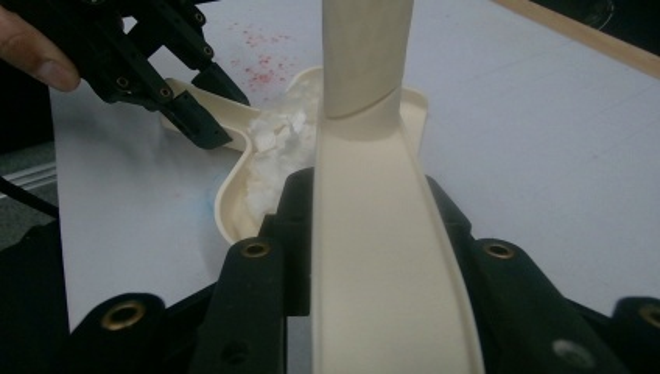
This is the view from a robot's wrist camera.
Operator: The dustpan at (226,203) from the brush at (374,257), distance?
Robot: I get 13.3cm.
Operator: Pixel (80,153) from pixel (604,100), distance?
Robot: I get 42.5cm.
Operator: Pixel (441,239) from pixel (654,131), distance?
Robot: I get 30.7cm.
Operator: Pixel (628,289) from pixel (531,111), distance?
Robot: I get 15.4cm.
